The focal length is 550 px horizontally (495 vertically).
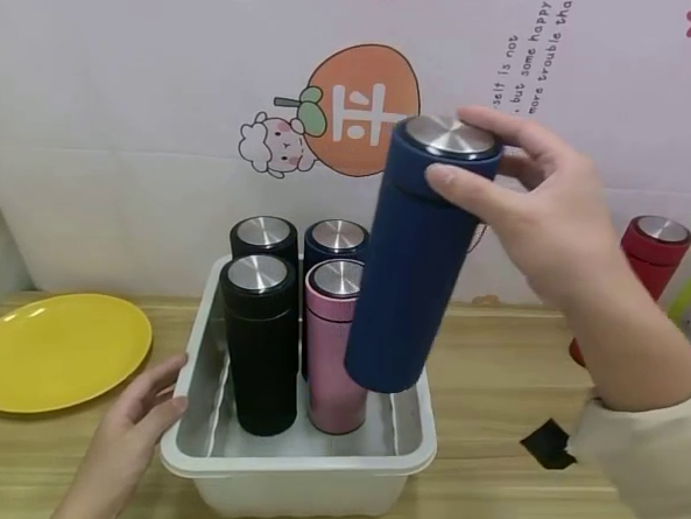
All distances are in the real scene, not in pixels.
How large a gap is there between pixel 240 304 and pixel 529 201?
0.294m

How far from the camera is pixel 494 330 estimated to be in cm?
75.8

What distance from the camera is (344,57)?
0.559 metres

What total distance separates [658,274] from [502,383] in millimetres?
233

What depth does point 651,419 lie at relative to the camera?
10.39 inches

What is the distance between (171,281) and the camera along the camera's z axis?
761 millimetres

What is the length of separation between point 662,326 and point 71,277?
2.383 feet

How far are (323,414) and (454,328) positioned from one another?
263 millimetres

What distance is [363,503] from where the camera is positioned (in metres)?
0.490

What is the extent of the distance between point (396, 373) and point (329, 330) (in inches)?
4.65

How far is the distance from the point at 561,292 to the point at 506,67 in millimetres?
370

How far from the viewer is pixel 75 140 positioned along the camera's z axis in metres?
0.626

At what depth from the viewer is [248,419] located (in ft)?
1.916

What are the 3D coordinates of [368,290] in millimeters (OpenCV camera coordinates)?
(16, 24, 380)

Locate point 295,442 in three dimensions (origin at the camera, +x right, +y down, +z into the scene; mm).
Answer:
(-51, 212, 575)

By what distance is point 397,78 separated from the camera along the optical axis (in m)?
0.573

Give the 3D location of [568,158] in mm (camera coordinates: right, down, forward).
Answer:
(114, -57, 280)

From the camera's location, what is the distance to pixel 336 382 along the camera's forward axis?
0.557 m
